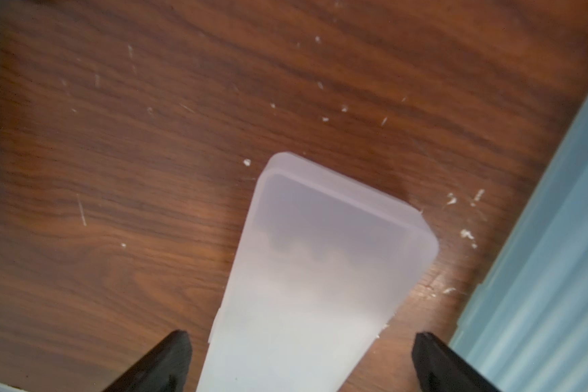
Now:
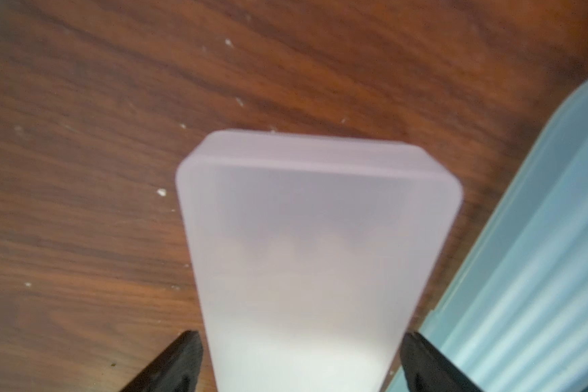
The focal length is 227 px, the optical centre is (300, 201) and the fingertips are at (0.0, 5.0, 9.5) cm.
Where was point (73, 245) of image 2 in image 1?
[167, 209]
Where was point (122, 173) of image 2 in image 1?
[219, 145]
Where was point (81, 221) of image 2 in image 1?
[178, 188]
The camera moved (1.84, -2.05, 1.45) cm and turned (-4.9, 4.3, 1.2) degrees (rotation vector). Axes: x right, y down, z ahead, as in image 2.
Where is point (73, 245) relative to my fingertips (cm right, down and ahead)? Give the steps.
Match in image 1: (167, 209)
Lens distortion: small
Without the rotation = (167, 209) rotated by (4.9, -4.3, -1.2) degrees = (143, 193)
Disparity in x = 143 - 73 = 70 px
Pixels from centre = 143 - 300 = -157 px
Depth = (focal length * move right - pixels from centre * move ahead) / disparity = (227 * 1.84 - (-157) * 1.45) / 70 = (417.68 - (-227.65)) / 70 = 645.33 / 70 = 9.2 cm
Right of the camera = (x - centre x) * depth / focal length = (73 - 300) * 9.2 / 227 = -9.2 cm
Down from the camera = (y - centre y) * depth / focal length = (245 - 201) * 9.2 / 227 = 1.8 cm
From the fingertips = (right, down, depth) - fingertips = (-9.2, 1.8, 9.2) - (0.0, 5.0, 9.5) = (-9.2, -3.2, -0.3) cm
Between the fingers? no
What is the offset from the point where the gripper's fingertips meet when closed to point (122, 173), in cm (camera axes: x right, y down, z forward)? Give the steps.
Match in image 1: (219, 145)
Lens distortion: small
Without the rotation = (219, 145) rotated by (4.9, -4.3, -1.2) degrees = (195, 124)
Disparity in x = 195 - 122 = 73 px
Pixels from centre = 195 - 300 = -105 px
Depth = (focal length * move right - pixels from centre * move ahead) / disparity = (227 * 1.84 - (-105) * 1.45) / 73 = (417.68 - (-152.25)) / 73 = 569.93 / 73 = 7.8 cm
Right of the camera = (x - centre x) * depth / focal length = (122 - 300) * 7.8 / 227 = -6.1 cm
Down from the camera = (y - centre y) * depth / focal length = (173 - 201) * 7.8 / 227 = -1.0 cm
From the fingertips = (right, down, depth) - fingertips = (-6.1, -1.0, 7.8) - (0.0, 5.0, 9.5) = (-6.1, -6.0, -1.7) cm
Between the fingers? no
